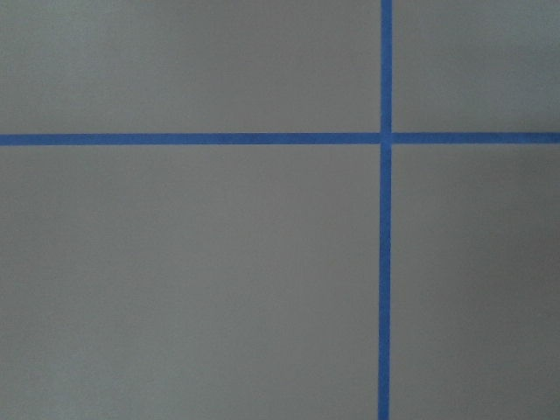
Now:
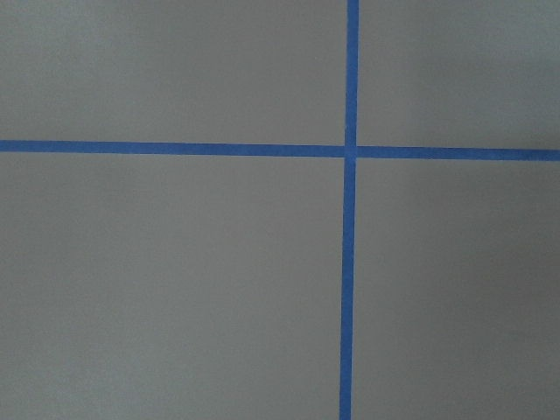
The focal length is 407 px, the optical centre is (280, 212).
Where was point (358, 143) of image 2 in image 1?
[393, 130]
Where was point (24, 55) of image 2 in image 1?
[61, 48]
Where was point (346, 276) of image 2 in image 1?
[383, 260]
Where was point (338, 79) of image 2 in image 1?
[372, 67]
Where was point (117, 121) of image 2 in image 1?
[156, 112]
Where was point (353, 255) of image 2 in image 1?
[390, 240]
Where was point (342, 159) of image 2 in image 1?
[378, 146]
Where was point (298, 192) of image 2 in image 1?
[336, 178]
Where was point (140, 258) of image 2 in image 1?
[182, 247]
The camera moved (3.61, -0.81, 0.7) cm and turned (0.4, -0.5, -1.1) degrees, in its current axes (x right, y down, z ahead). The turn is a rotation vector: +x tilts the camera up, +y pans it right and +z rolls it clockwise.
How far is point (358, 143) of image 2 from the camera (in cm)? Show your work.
Match in image 1: (393, 130)
Lens distortion: small
With the camera's turn undone = (393, 130) rotated by (-0.4, 0.5, 1.1) degrees = (398, 135)
Shift in x = 398 - 358 = 40 px
Pixels from centre = 398 - 280 = 118 px
Depth = (focal length × move right - pixels from centre × move ahead) / shift = (407 × 3.61 - 118 × 0.7) / 40 = (1469.27 - 82.6) / 40 = 1386.67 / 40 = 34.7 cm
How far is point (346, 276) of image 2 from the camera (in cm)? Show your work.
Match in image 1: (383, 260)
Lens distortion: small
With the camera's turn undone = (383, 260) rotated by (-0.4, 0.5, 1.1) degrees = (386, 265)
Shift in x = 386 - 346 = 40 px
Pixels from centre = 386 - 280 = 106 px
Depth = (focal length × move right - pixels from centre × move ahead) / shift = (407 × 3.61 - 106 × 0.7) / 40 = (1469.27 - 74.2) / 40 = 1395.07 / 40 = 34.9 cm
